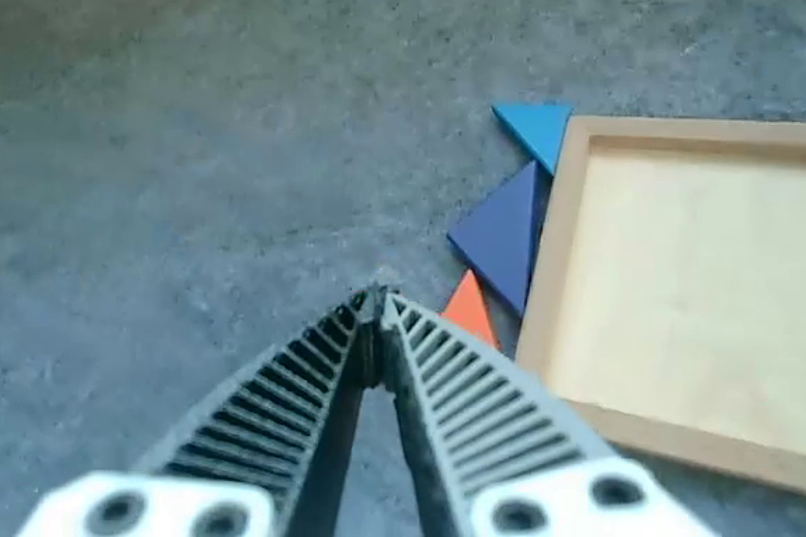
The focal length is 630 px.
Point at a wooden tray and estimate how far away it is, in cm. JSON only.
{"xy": [697, 309], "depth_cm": 21.5}
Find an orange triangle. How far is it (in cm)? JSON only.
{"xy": [467, 311], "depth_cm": 23.5}
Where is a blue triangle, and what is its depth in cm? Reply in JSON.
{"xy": [536, 124], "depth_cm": 26.8}
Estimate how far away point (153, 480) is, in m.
0.075
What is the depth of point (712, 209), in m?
0.230
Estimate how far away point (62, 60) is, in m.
0.454
